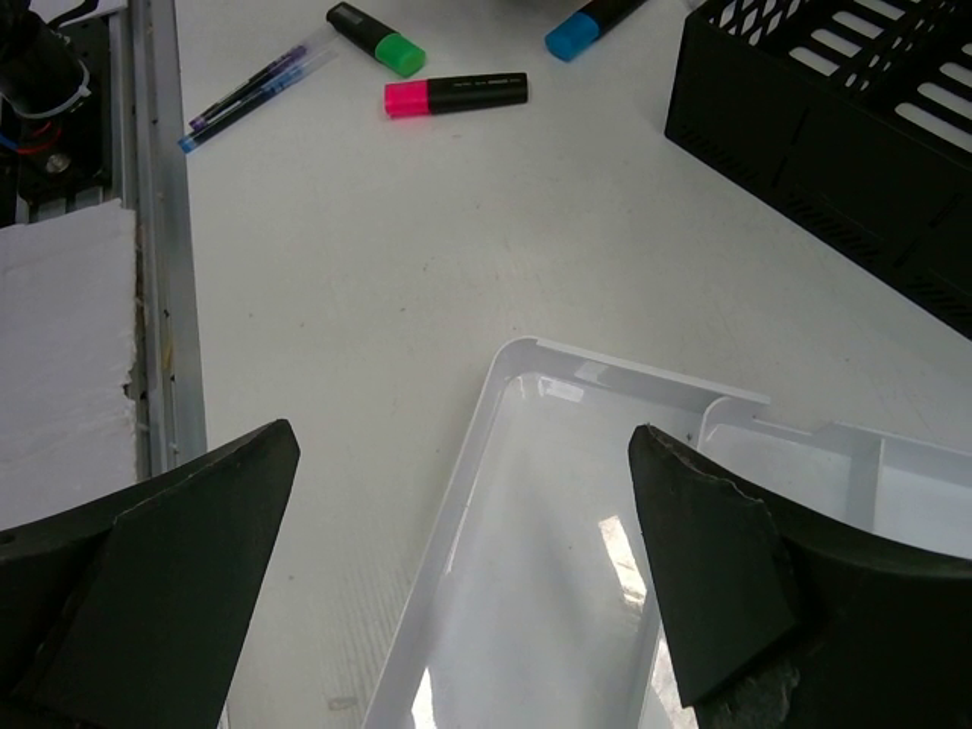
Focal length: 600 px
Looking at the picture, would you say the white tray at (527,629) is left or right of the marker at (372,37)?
right
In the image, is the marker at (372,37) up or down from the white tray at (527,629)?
up
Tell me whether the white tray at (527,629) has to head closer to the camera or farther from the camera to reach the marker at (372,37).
farther
